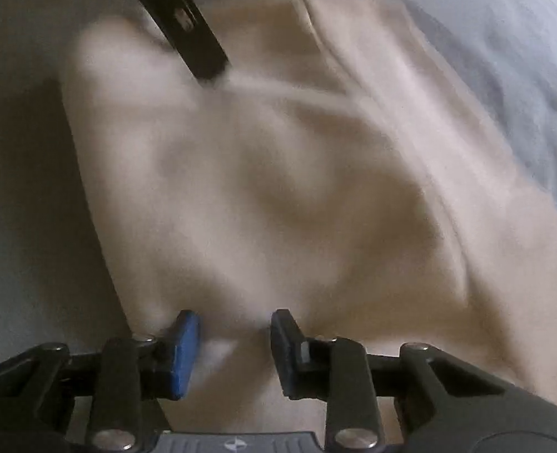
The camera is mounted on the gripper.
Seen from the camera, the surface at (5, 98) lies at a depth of 0.204 m.
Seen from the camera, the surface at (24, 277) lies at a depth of 0.163 m.
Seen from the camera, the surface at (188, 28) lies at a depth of 0.156 m.
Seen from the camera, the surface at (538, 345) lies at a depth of 0.160 m.
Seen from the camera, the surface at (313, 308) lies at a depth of 0.143 m.
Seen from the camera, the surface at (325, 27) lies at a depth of 0.231 m.
